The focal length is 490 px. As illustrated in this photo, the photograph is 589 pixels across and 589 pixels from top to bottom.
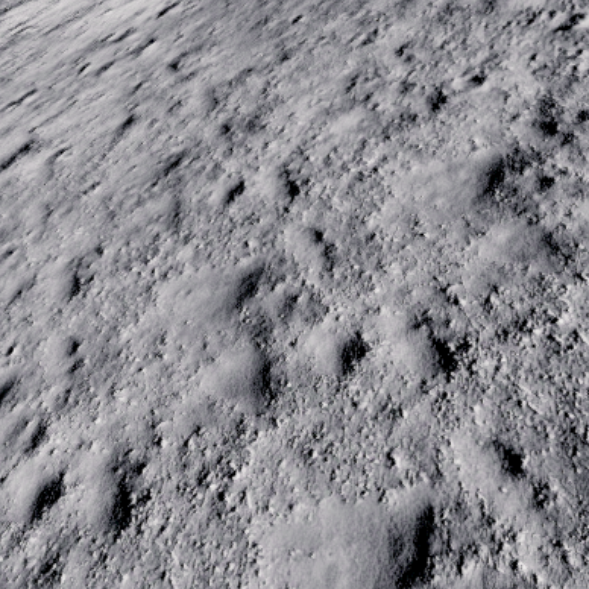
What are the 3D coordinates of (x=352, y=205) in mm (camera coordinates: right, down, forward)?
(871, -1392, 8168)

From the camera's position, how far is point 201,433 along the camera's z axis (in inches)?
224

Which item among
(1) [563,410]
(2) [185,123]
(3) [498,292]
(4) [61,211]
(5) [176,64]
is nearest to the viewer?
(1) [563,410]

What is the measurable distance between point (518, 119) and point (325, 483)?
278 inches

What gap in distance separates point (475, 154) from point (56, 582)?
8482 millimetres

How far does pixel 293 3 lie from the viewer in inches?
573

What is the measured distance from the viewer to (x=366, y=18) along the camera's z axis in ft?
42.2

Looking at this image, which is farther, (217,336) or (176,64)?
(176,64)

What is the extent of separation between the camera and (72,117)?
12.4 meters

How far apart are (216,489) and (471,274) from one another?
4.28 metres

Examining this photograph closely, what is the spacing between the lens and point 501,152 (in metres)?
8.47

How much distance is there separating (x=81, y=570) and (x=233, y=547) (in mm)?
1691

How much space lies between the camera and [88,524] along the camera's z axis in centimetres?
506

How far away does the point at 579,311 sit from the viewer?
6204mm

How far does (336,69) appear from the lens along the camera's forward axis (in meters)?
11.4

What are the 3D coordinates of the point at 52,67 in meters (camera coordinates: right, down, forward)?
(-7.82, -7.26, 15.18)

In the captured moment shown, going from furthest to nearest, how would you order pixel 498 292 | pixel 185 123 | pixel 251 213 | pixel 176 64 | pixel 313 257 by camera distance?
pixel 176 64 > pixel 185 123 > pixel 251 213 > pixel 313 257 > pixel 498 292

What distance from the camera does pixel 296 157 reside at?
9.37 m

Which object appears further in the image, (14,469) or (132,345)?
(132,345)

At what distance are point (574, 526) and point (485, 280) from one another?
3081 mm

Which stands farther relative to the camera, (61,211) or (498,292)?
(61,211)

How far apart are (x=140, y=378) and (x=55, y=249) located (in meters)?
3.86

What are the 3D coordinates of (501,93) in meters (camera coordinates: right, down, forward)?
(3.57, -3.52, 9.62)
